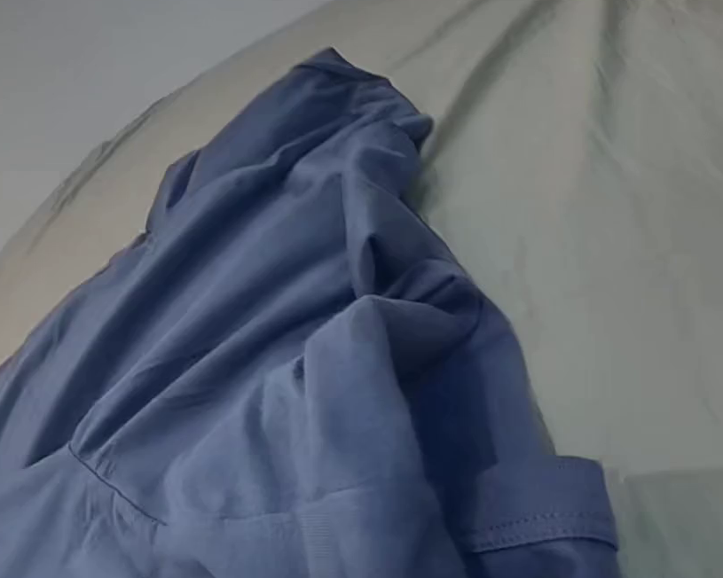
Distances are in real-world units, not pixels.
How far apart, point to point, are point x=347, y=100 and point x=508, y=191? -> Straight line: 6.4 inches.
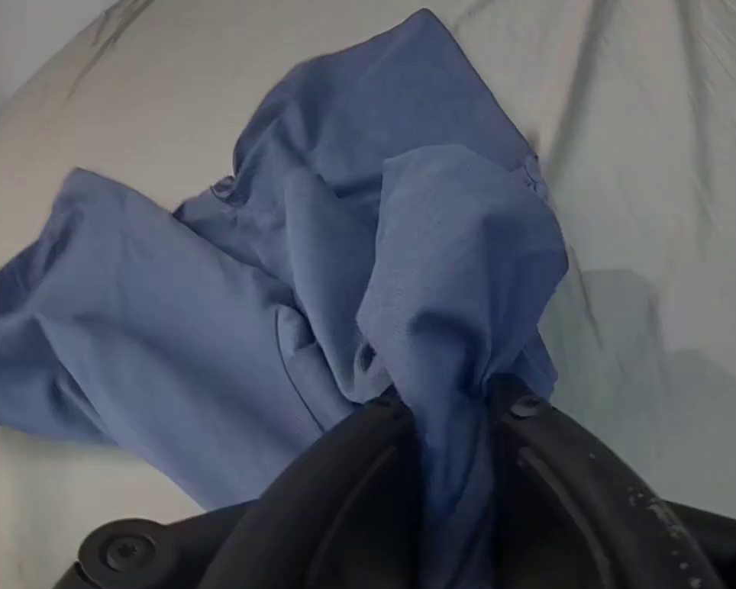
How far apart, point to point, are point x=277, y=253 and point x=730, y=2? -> Straight line: 15.5 inches.
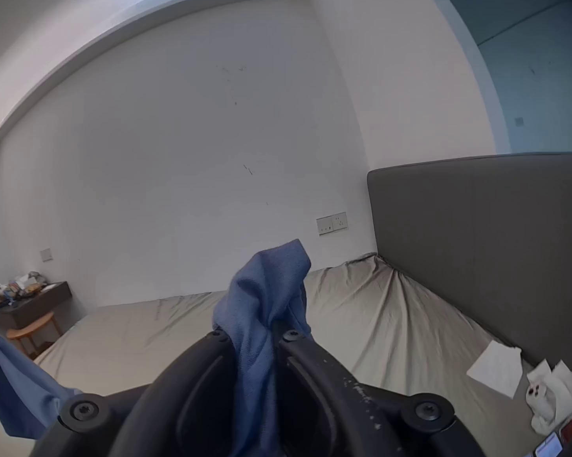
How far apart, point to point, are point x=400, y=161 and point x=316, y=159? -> Straight line: 18.1 inches.
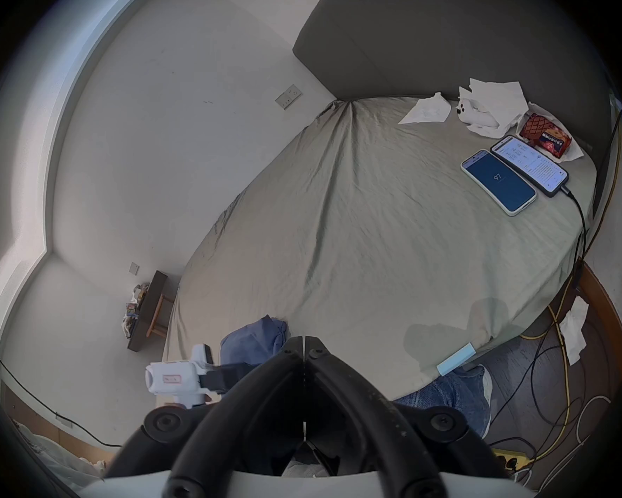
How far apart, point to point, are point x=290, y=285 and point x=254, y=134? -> Straight line: 48.2 inches.
